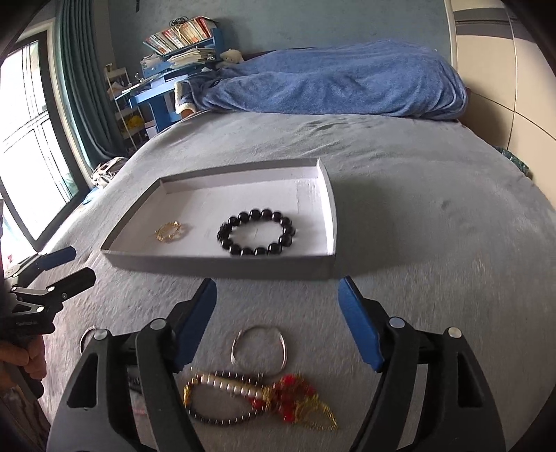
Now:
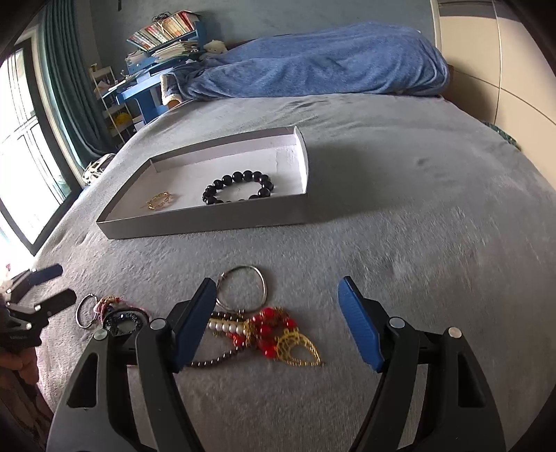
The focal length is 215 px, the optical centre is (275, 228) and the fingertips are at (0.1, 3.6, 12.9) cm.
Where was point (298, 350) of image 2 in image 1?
[316, 415]
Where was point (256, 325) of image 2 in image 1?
[276, 392]
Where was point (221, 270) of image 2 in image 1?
[239, 327]
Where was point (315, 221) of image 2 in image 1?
[338, 277]
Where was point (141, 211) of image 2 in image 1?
[149, 241]
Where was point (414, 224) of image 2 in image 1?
[437, 281]
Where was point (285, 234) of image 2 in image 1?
[307, 290]
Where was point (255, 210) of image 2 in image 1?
[278, 266]
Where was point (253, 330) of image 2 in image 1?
[272, 397]
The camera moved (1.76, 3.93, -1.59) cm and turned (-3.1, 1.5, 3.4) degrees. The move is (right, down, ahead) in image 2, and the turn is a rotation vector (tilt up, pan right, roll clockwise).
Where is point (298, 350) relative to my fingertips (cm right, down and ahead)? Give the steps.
In image 1: (316, 415)
Lens distortion: too large to triangulate
Estimated depth ≈ 12.7 cm
Right of the camera ≈ 1.5 cm
Down from the camera ≈ 8.2 cm
From the fingertips = (right, down, depth) − fingertips = (1.5, 8.2, 12.7) − (0.1, 3.6, 12.9) = (1.4, 4.6, -0.2) cm
Between the fingers? no
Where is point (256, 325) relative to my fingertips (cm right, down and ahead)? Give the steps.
In image 1: (276, 392)
Lens distortion: too large to triangulate
Estimated depth ≈ 13.8 cm
Right of the camera ≈ -1.3 cm
Down from the camera ≈ 6.8 cm
From the fingertips = (right, down, depth) − fingertips = (-1.3, 6.8, 13.8) − (0.1, 3.6, 12.9) = (-1.4, 3.2, 0.9) cm
Between the fingers? no
